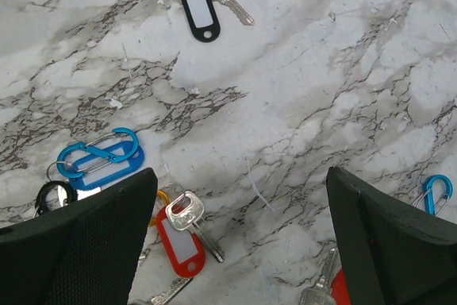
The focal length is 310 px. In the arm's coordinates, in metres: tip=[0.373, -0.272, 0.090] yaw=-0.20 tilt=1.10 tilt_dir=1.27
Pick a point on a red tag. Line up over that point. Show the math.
Red tag: pixel (182, 245)
Spot straight below the gripper: (226, 184)
Offset right in the image ~ -0.028 m
Offset up in the image ~ -0.039 m
Image right, in the arm's axes = (cos(yaw), sin(yaw)) = (cos(-0.20), sin(-0.20)) = (0.980, -0.199)
Image up, in the arm's axes = (-sin(yaw), cos(yaw)) = (0.199, 0.980)
Move = offset right * image right + offset up * image up = -0.028 * (0.980, -0.199) + (-0.039) * (0.199, 0.980) = (-0.035, -0.033) m
New position = tip + move = (0.373, -0.272) + (-0.035, -0.033) = (0.338, -0.305) m
Length of the move = sqrt((-0.035)**2 + (-0.033)**2) = 0.048 m
Lined up before the move (within 0.02 m)? 0.048 >= 0.02, so no
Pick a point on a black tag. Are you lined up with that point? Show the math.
Black tag: pixel (198, 6)
Spot straight below the gripper: (226, 184)
Offset right in the image ~ -0.024 m
Offset up in the image ~ 0.133 m
Image right, in the arm's axes = (cos(yaw), sin(yaw)) = (cos(-0.20), sin(-0.20)) = (0.980, -0.199)
Image up, in the arm's axes = (-sin(yaw), cos(yaw)) = (0.199, 0.980)
Move = offset right * image right + offset up * image up = -0.024 * (0.980, -0.199) + 0.133 * (0.199, 0.980) = (0.003, 0.135) m
New position = tip + move = (0.373, -0.272) + (0.003, 0.135) = (0.376, -0.137) m
Length of the move = sqrt(0.003**2 + 0.135**2) = 0.135 m
Lined up (within 0.02 m)? 0.135 >= 0.02, so no
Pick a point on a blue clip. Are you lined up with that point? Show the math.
Blue clip: pixel (427, 187)
Spot straight below the gripper: (226, 184)
Offset right in the image ~ 0.158 m
Offset up in the image ~ -0.002 m
Image right, in the arm's axes = (cos(yaw), sin(yaw)) = (cos(-0.20), sin(-0.20)) = (0.980, -0.199)
Image up, in the arm's axes = (-sin(yaw), cos(yaw)) = (0.199, 0.980)
Move = offset right * image right + offset up * image up = 0.158 * (0.980, -0.199) + (-0.002) * (0.199, 0.980) = (0.154, -0.033) m
New position = tip + move = (0.373, -0.272) + (0.154, -0.033) = (0.527, -0.305) m
Length of the move = sqrt(0.154**2 + (-0.033)**2) = 0.157 m
Lined up (within 0.02 m)? 0.157 >= 0.02, so no
